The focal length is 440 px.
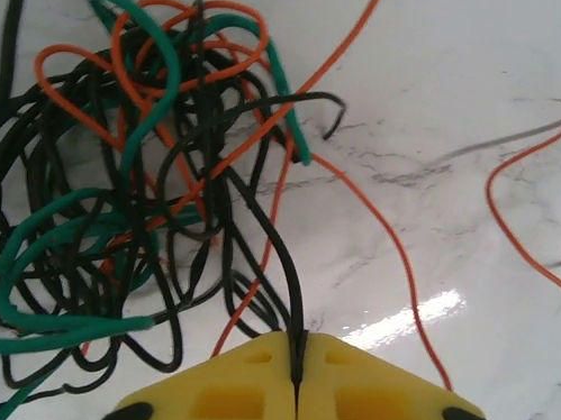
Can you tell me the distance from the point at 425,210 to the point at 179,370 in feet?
0.34

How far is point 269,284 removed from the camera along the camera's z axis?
0.15 metres

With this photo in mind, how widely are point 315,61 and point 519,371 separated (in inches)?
5.62

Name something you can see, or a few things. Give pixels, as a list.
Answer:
- black cable (279, 253)
- cables (127, 191)

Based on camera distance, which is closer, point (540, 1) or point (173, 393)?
point (173, 393)

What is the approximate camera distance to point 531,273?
165 mm

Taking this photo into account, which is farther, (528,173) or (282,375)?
(528,173)

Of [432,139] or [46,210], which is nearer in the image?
[46,210]

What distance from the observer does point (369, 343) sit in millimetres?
160

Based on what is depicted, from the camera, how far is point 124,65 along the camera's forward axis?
11.5cm

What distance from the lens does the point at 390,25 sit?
0.492 ft

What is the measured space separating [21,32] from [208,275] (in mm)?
96

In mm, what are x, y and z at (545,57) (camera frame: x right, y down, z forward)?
(97, -55, 157)

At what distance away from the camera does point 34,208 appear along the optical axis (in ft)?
0.42

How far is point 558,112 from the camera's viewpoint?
16.0 centimetres

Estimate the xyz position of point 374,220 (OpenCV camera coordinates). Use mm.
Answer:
(34, 4, 156)

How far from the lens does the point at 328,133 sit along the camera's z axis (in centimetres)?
15.1
